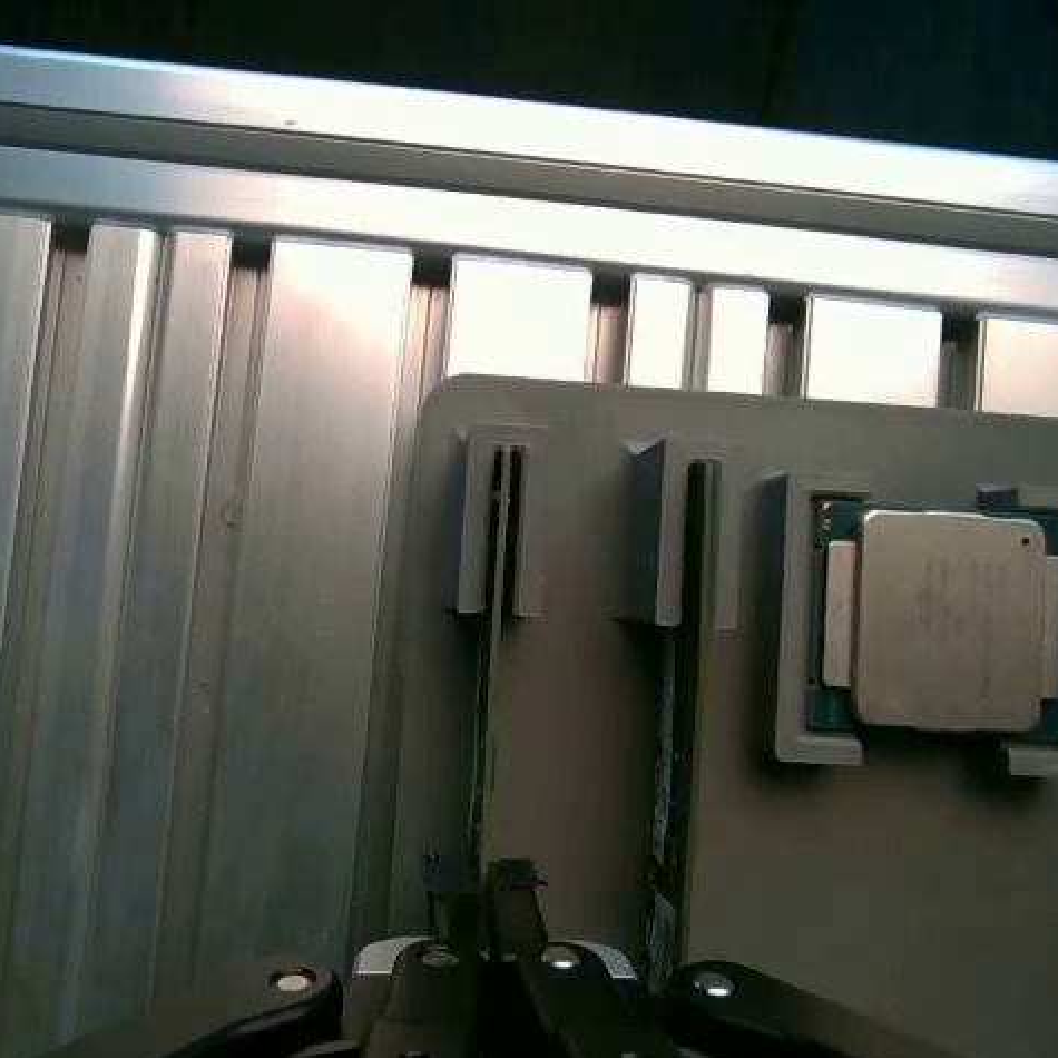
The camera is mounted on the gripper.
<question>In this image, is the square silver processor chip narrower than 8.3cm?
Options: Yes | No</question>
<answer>Yes</answer>
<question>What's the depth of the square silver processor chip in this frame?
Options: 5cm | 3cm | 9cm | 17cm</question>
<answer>17cm</answer>
